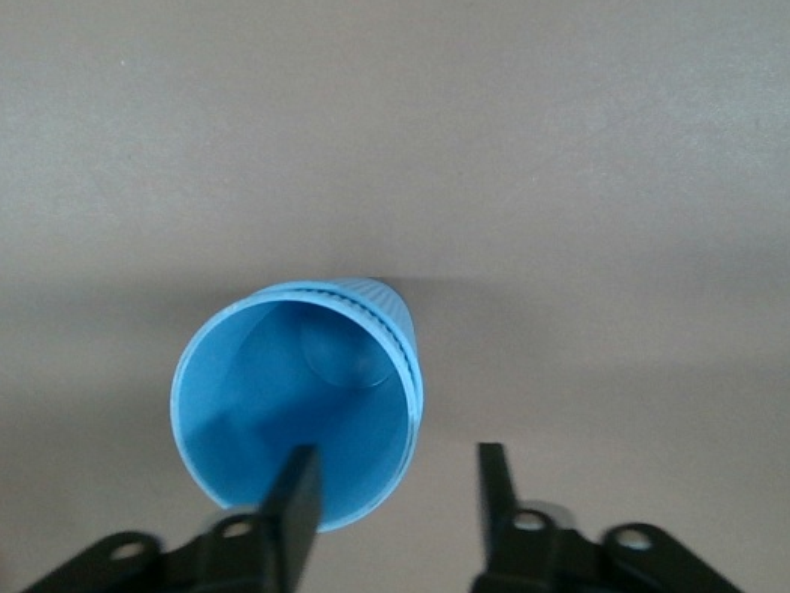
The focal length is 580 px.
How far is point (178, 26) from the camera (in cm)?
30.1
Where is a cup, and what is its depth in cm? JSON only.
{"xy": [309, 363], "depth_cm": 30.7}
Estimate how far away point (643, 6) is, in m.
0.291
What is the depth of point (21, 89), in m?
0.308
